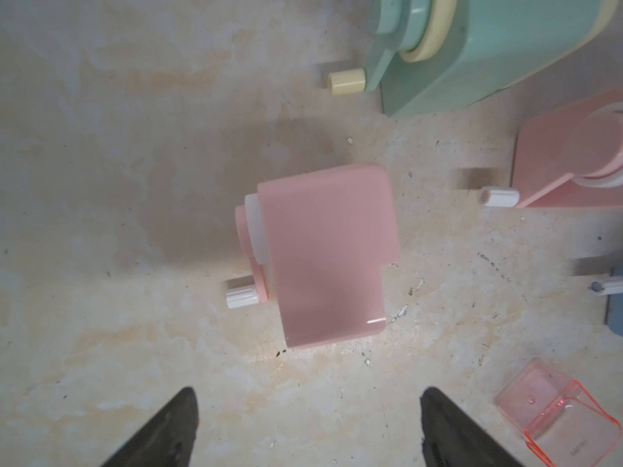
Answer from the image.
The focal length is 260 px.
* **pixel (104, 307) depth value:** 15.1 centimetres
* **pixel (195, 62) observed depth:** 14.8 centimetres
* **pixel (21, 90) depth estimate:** 13.5 centimetres
